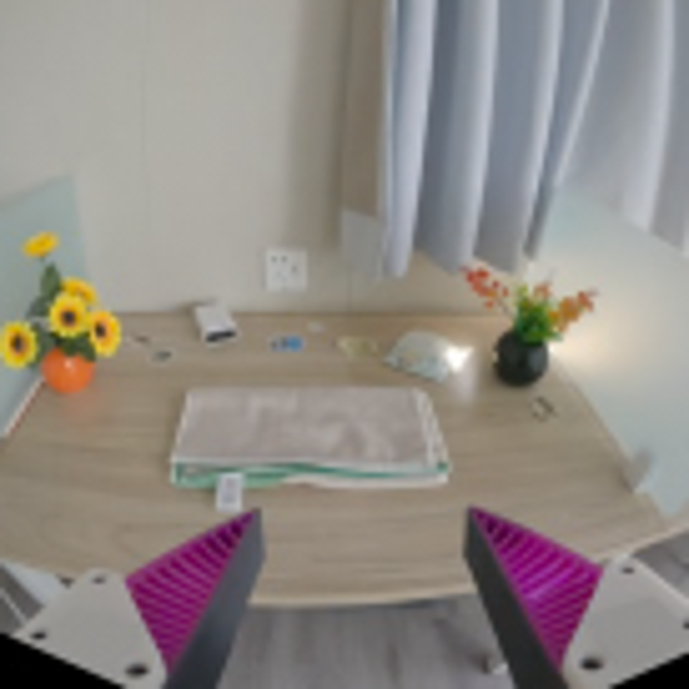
1. Between the plant at (525, 334) and the wooden table at (108, 460), which is nearer the lens?
The wooden table
2. Point (424, 631) closer than point (158, 143)?
No
3. Along the viewing direction, how far away is point (183, 82)? A rough figure will do. Write numbers in words.
Sixty-six centimetres
4. Point (590, 12) is how far from the camera? A rough figure will do. Write numbers in words.
Fifty-five centimetres
5. Find the distance between point (123, 465) and the camera. A rough figure will do. Write numbers in words.
Fifty-four centimetres
6. How far would I have to move to get from the wooden table at (108, 460) to the plant at (525, 334) in a straight line? A rough figure will do. Write numbers in words.
Sixty-nine centimetres
7. Quick one: depth of point (72, 505)? A rough figure will do. Write numbers in words.
Forty-seven centimetres
